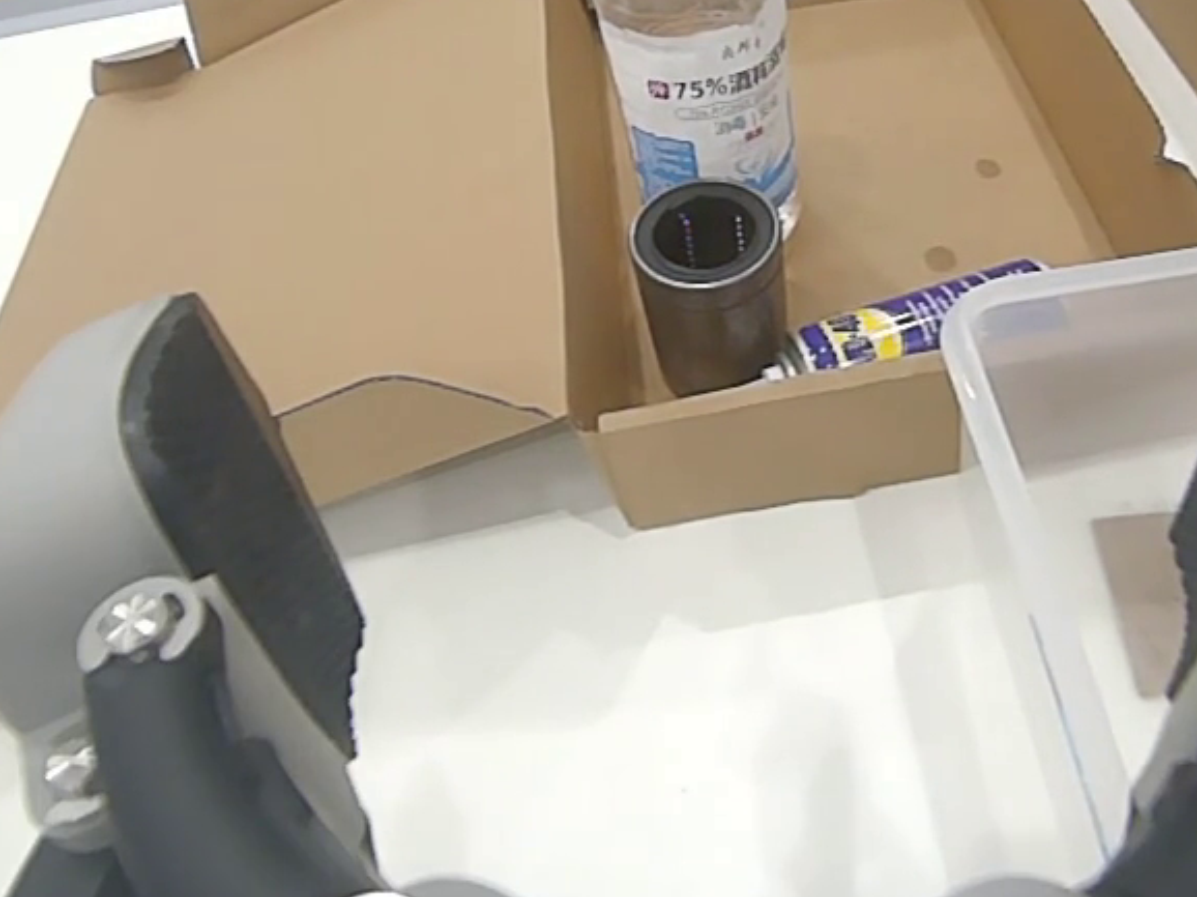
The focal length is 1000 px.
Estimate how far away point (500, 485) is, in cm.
35.9
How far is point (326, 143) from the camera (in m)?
0.427
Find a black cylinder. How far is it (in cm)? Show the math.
Position in the image: (709, 282)
Edge pixels: (640, 299), (783, 270)
Apparent size = √((783 − 640)² + (299 − 270)²) = 146 px
Actual size ≈ 4.7 cm
Distance from the camera = focal length × actual size / apparent size = 1000 × 4.7 / 146 = 32.2 cm
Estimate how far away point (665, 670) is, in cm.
31.2
